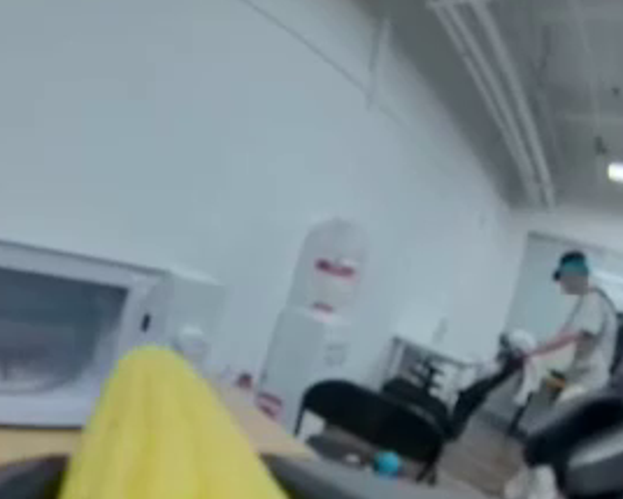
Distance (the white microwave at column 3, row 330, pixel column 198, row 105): 111 cm
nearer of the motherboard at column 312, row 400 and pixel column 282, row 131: Not in frame
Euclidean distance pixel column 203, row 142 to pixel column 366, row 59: 134 cm
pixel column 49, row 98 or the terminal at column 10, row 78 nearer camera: No terminal visible
